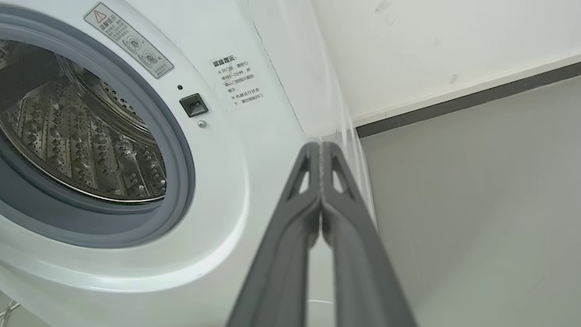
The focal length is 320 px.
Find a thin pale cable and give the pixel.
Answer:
(2,313)

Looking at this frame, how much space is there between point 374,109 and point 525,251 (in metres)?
0.56

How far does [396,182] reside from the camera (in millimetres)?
829

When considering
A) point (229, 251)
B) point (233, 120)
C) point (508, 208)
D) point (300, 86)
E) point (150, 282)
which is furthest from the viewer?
point (508, 208)

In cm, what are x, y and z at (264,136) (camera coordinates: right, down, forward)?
(-2.6, -2.9, 33.6)

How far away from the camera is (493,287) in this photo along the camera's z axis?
0.54 m

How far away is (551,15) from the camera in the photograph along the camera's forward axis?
738mm

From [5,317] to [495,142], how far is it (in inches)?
64.72

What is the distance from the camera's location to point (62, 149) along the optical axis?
710 mm

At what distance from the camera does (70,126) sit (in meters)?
0.74

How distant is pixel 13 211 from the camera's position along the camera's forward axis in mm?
489

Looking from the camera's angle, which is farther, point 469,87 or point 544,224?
point 469,87

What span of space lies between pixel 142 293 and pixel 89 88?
522mm

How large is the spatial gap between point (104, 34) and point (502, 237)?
0.70 meters

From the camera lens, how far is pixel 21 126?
2.090ft

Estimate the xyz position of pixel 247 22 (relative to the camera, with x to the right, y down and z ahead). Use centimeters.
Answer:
(-3.6, -12.0, 26.7)

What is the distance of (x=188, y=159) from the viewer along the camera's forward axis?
1.294 ft

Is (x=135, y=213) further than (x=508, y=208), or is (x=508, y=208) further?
(x=508, y=208)
